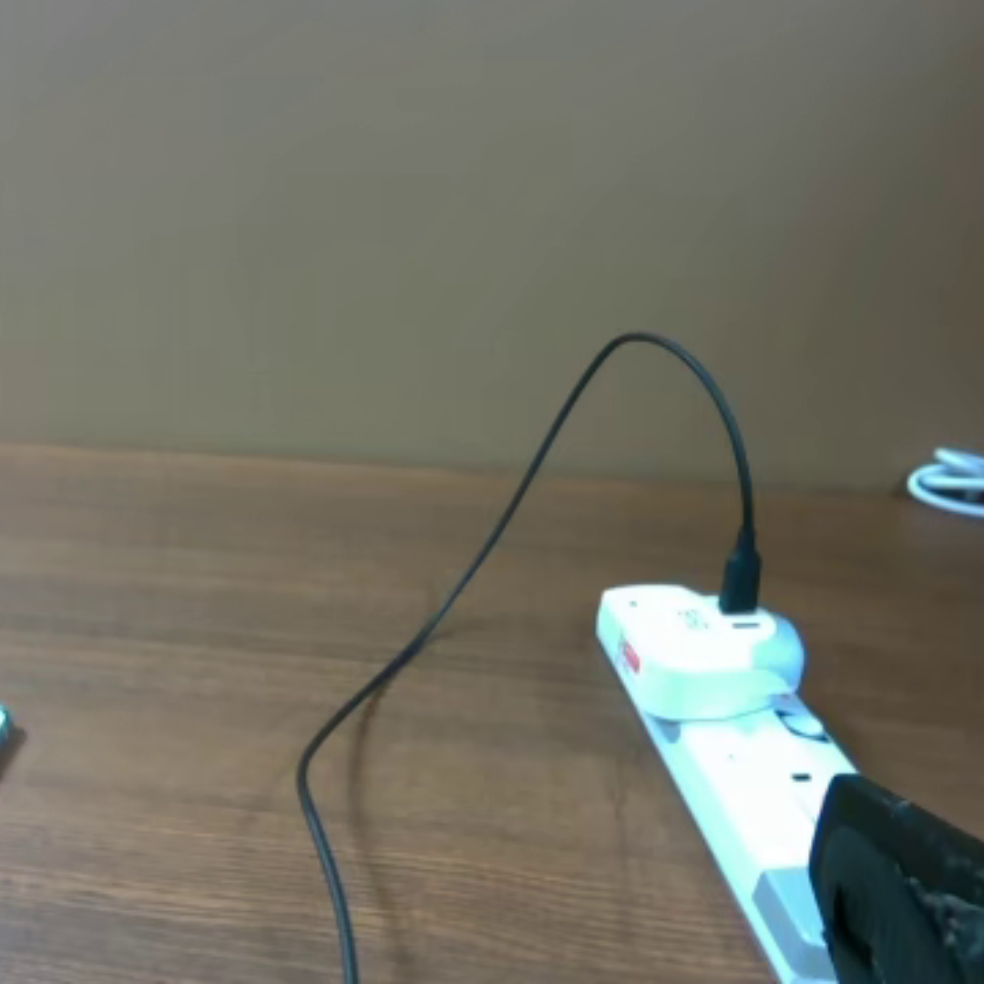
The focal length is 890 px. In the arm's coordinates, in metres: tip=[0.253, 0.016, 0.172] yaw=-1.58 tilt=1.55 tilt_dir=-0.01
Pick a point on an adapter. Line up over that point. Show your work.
Adapter: at (701, 649)
Spot straight below the gripper: below the picture
Offset right in the picture: about 0.126 m
Offset up in the picture: about 0.220 m
Picture right, in the arm's axes = (cos(yaw), sin(yaw)) = (cos(-1.58), sin(-1.58)) = (-0.009, -1.000)
Picture up, in the arm's axes = (-sin(yaw), cos(yaw)) = (1.000, -0.009)
Move = offset right * picture right + offset up * picture up = 0.126 * (-0.009, -1.000) + 0.220 * (1.000, -0.009) = (0.219, -0.128) m
Target = tip + move = (0.253, 0.016) + (0.219, -0.128) = (0.472, -0.112) m
Length of the move = sqrt(0.219^2 + (-0.128)^2) = 0.254 m
Lined up already (within 0.02 m)? 0.254 >= 0.02, so no
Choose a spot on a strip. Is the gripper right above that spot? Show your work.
Strip: at (758, 802)
Spot straight below the gripper: below the picture
Offset right in the picture: about 0.136 m
Offset up in the picture: about 0.169 m
Picture right, in the arm's axes = (cos(yaw), sin(yaw)) = (cos(-1.58), sin(-1.58)) = (-0.009, -1.000)
Picture up, in the arm's axes = (-sin(yaw), cos(yaw)) = (1.000, -0.009)
Move = offset right * picture right + offset up * picture up = 0.136 * (-0.009, -1.000) + 0.169 * (1.000, -0.009) = (0.168, -0.138) m
Target = tip + move = (0.253, 0.016) + (0.168, -0.138) = (0.421, -0.122) m
Length of the move = sqrt(0.168^2 + (-0.138)^2) = 0.217 m
Lined up (within 0.02 m)? 0.217 >= 0.02, so no
